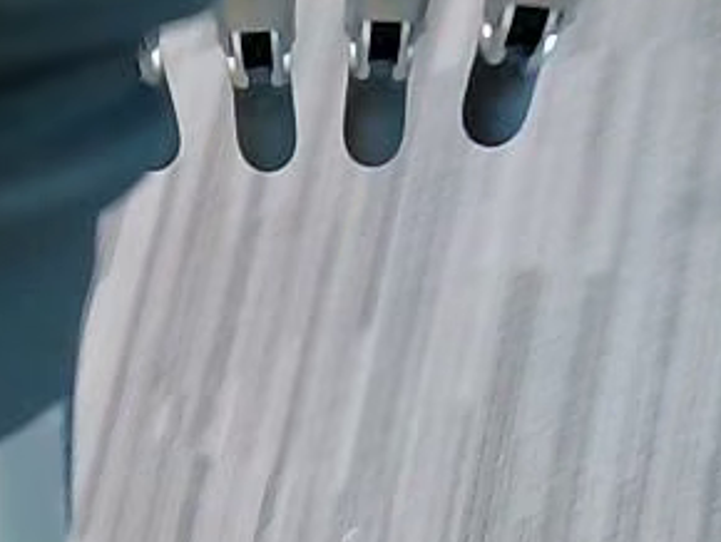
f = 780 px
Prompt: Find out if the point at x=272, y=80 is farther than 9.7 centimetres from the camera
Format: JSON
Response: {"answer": true}

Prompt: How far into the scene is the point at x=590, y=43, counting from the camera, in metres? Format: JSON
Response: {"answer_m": 0.78}

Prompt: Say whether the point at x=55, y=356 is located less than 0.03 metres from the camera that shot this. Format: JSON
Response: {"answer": false}

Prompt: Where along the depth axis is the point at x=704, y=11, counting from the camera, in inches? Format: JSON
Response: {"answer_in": 29}

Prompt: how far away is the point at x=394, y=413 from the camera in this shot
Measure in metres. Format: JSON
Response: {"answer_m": 0.77}

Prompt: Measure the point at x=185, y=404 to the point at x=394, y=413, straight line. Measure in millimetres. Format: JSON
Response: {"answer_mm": 280}

